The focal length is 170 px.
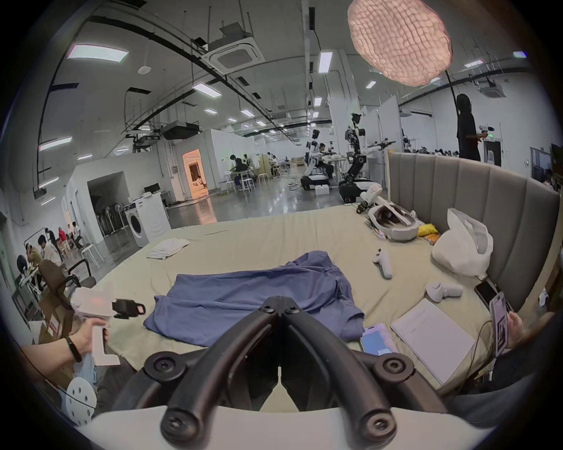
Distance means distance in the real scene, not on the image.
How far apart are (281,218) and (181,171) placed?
306.32 inches

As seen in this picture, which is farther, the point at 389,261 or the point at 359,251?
the point at 359,251

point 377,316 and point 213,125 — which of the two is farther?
point 213,125

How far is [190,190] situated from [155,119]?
3960mm

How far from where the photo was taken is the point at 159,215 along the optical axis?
2.434 meters

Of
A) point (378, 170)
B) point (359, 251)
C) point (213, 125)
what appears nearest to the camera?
point (359, 251)

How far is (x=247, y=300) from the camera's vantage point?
1.529ft

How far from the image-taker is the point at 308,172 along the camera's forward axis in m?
4.080

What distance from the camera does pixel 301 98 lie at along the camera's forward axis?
6439mm

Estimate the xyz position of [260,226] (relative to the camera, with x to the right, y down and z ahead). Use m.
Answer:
(-0.130, 0.008, 1.033)

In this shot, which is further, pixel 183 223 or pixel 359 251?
pixel 183 223

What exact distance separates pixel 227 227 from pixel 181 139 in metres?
7.814

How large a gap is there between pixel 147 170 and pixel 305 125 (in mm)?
7584

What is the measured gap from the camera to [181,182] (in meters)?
6.907

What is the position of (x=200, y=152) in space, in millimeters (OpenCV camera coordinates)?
(-3656, -3266, 6446)

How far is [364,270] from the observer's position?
49.9 cm

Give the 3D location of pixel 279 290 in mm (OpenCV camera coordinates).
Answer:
(-8, 201, 486)

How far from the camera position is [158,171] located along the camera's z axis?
628.6cm

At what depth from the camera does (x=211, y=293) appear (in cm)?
50.9

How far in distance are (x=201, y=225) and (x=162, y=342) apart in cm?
107.9

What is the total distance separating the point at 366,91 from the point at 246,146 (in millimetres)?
6437

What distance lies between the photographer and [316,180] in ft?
12.775

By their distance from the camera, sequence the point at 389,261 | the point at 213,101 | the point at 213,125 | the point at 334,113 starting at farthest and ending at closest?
the point at 213,125 → the point at 213,101 → the point at 334,113 → the point at 389,261
